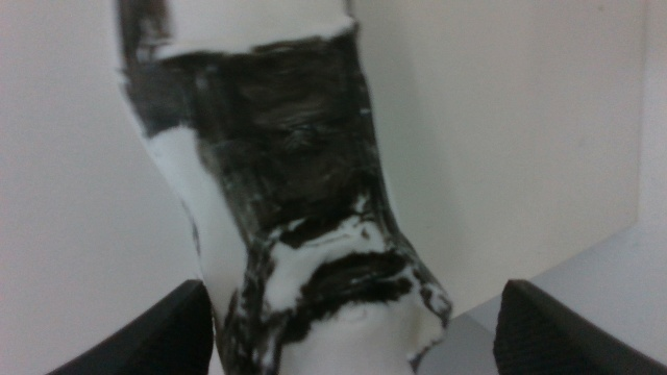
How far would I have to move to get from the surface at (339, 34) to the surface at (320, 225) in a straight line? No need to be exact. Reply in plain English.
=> The distance is about 4 centimeters.
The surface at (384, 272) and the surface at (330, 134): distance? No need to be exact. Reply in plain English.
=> Around 3 centimeters, point to point.
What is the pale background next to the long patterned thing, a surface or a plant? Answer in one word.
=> Surface
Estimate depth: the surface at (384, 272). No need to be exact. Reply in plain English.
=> Estimated at 9 centimeters.
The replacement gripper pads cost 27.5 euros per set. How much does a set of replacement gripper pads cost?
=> 27.5 euros
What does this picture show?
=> A blurry close-up of a long black and white object against a pale background, with dark gripper tips at the bottom edge.
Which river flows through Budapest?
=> The Danube
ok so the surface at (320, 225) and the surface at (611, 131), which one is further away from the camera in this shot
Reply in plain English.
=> The surface at (611, 131) is more distant.
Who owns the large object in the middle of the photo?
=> Can't tell from the photo
